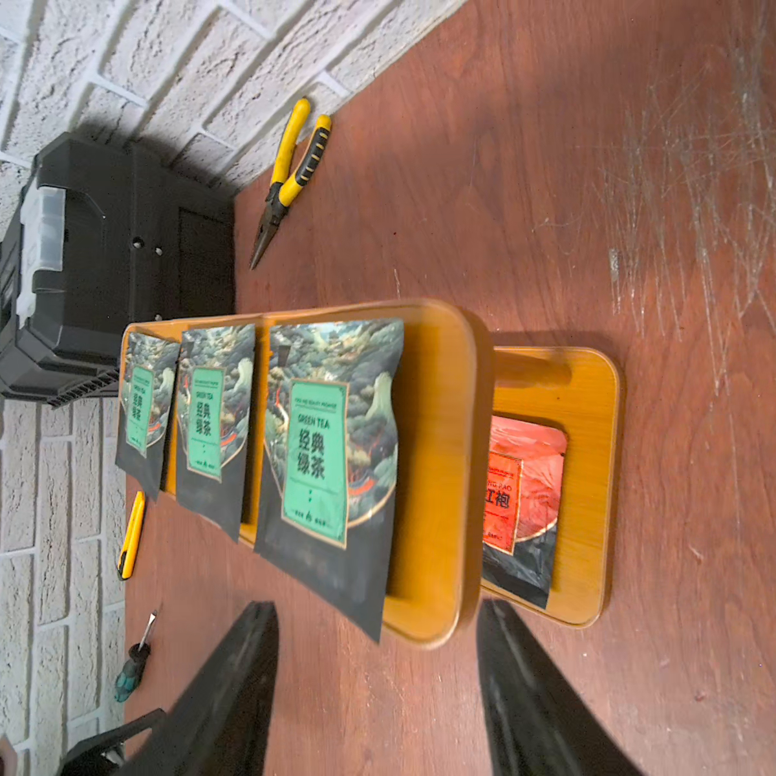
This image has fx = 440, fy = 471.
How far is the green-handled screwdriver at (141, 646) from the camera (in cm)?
63.2
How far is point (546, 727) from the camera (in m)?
0.061
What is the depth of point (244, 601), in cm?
46.5
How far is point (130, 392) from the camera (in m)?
0.291
